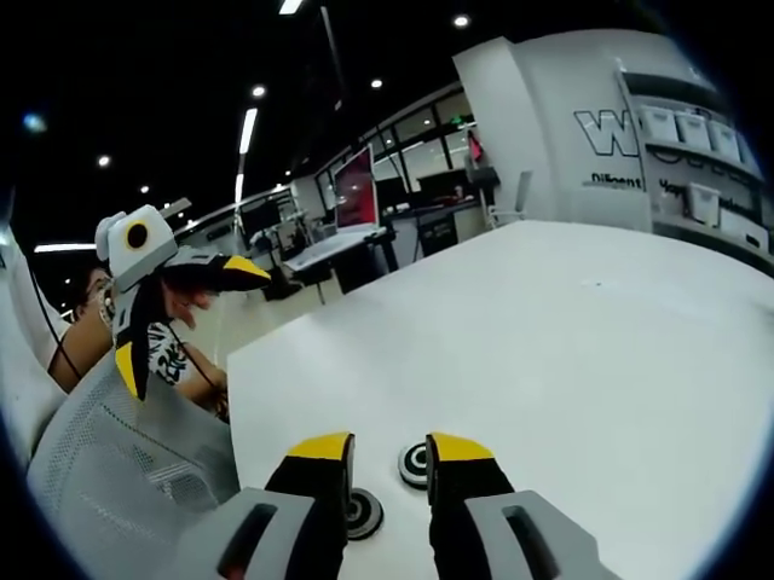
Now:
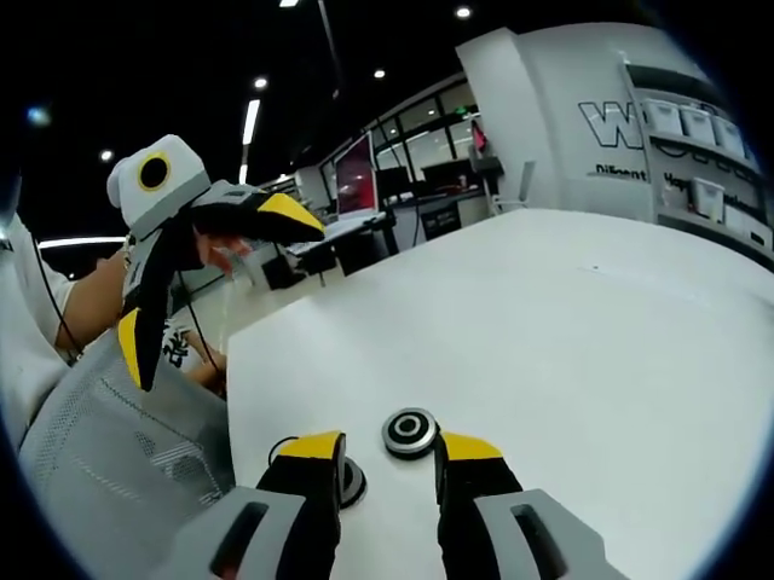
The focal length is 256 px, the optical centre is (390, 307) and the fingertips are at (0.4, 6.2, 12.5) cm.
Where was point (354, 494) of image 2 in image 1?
[373, 526]
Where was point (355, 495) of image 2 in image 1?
[374, 527]
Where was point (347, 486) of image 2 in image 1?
[366, 520]
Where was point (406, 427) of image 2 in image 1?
[422, 458]
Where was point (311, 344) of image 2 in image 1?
[313, 367]
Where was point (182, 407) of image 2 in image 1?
[179, 427]
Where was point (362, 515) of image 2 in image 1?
[380, 544]
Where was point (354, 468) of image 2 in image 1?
[372, 500]
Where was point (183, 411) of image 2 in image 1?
[181, 431]
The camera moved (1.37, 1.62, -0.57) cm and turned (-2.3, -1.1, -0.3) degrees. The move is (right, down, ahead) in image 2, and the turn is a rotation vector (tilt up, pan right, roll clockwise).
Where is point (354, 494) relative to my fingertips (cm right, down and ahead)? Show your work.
Same point in image 1: (373, 526)
Lens distortion: too large to triangulate
Depth: about 13.8 cm
Right of the camera: about -2.4 cm
Down from the camera: about 12.7 cm
From the fingertips = (right, down, depth) - fingertips = (-2.4, 12.7, 13.8) - (0.4, 6.2, 12.5) = (-2.8, 6.5, 1.3) cm
Would the fingertips close on that exact spot? no
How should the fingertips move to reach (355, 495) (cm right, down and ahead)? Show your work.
Same point in image 1: (374, 527)
Lens distortion: too large to triangulate
Depth: about 14.0 cm
Right of the camera: about -2.4 cm
Down from the camera: about 12.9 cm
From the fingertips = (right, down, depth) - fingertips = (-2.4, 12.9, 14.0) - (0.4, 6.2, 12.5) = (-2.8, 6.7, 1.5) cm
Would the fingertips close on that exact spot? no
